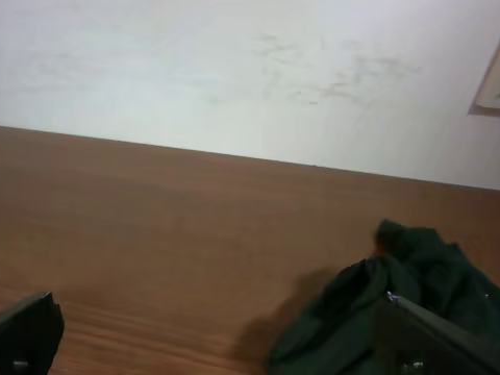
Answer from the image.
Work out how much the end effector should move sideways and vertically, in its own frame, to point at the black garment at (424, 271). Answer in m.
0.19 to the right, 0.12 down
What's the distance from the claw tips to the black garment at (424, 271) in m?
0.28
